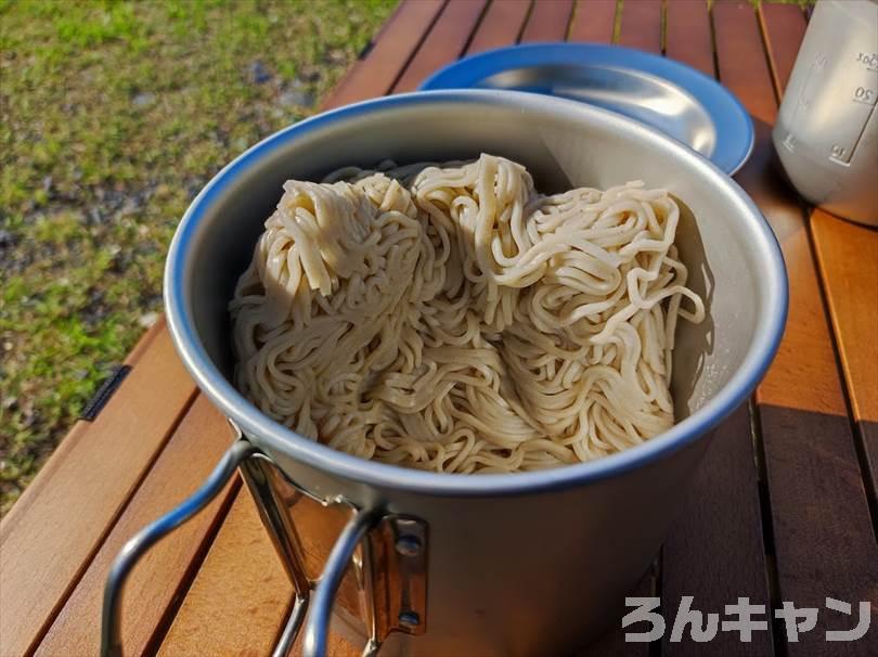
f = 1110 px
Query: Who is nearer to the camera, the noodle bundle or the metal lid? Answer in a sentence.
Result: The noodle bundle is nearer.
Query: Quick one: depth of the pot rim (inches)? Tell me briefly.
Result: Close to 7.9in.
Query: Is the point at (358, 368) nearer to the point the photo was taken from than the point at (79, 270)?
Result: yes
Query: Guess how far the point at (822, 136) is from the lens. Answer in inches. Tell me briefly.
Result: Estimated at 14.3in.
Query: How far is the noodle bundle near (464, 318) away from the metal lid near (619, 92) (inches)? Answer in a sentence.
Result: The distance is about 6.8in.
